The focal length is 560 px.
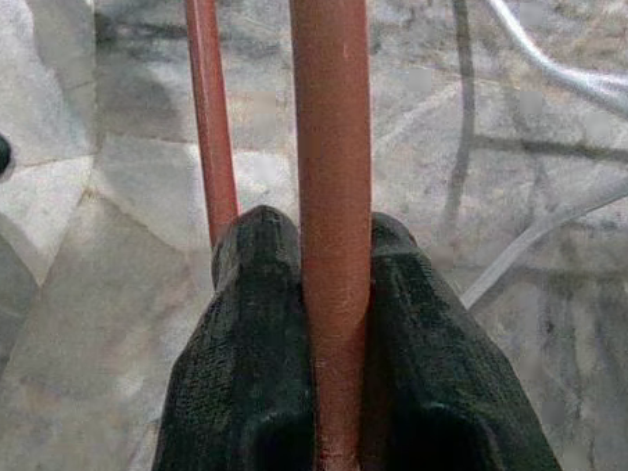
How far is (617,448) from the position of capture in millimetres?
1123

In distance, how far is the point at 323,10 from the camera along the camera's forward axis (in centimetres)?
6.8

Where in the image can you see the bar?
[332,169]

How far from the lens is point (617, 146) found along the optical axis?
3.436 feet

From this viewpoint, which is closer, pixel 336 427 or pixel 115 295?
pixel 336 427

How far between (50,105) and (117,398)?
414 millimetres

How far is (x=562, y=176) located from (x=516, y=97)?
0.168m

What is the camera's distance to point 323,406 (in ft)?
0.233

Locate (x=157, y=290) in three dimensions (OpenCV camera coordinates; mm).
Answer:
(-223, 78, 786)

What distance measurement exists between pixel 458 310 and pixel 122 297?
0.760 meters

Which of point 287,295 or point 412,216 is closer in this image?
point 287,295

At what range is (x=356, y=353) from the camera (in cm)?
7.0

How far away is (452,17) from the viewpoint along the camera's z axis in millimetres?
894

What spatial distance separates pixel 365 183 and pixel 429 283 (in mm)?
16

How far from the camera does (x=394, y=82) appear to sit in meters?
0.871

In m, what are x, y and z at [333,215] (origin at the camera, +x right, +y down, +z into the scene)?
(0.002, -0.002, 0.069)

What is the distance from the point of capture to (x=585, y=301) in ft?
3.476

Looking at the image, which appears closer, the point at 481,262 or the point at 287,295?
the point at 287,295
